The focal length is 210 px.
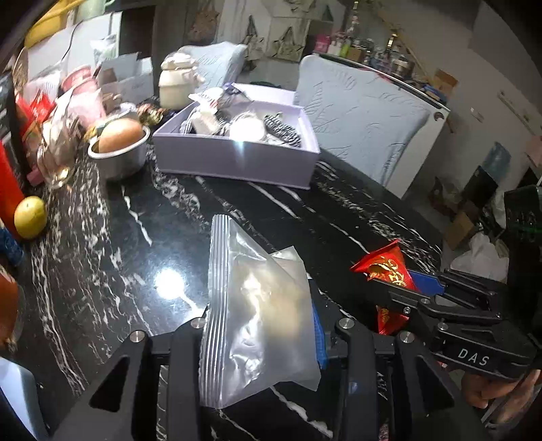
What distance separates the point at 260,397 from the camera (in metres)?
0.116

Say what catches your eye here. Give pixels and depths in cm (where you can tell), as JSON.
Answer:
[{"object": "black white-veined bench", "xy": [136, 244], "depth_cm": 18.1}, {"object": "clear zip bag", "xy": [251, 304]}, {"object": "yellow fruit", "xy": [30, 216]}, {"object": "steel bowl", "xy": [125, 152], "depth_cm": 20.0}]

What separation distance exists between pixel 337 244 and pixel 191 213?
0.168 meters

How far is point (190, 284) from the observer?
6.61 inches

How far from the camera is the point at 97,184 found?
0.226m

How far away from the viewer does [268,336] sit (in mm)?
78

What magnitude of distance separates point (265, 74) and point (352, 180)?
231.6 cm

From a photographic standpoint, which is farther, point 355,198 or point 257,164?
point 355,198

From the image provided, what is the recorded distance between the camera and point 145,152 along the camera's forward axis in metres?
0.244

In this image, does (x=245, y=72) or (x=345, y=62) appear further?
(x=245, y=72)

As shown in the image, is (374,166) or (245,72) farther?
(245,72)

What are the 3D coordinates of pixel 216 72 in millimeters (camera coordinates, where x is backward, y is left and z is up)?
(-541, 183, 534)

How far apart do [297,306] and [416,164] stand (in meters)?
1.657

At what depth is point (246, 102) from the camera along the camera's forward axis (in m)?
0.378

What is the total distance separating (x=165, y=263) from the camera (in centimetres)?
17.6

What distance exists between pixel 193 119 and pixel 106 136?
132 millimetres

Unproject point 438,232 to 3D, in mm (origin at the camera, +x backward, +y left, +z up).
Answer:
(-290, -308, -6)

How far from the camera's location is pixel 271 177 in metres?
0.272
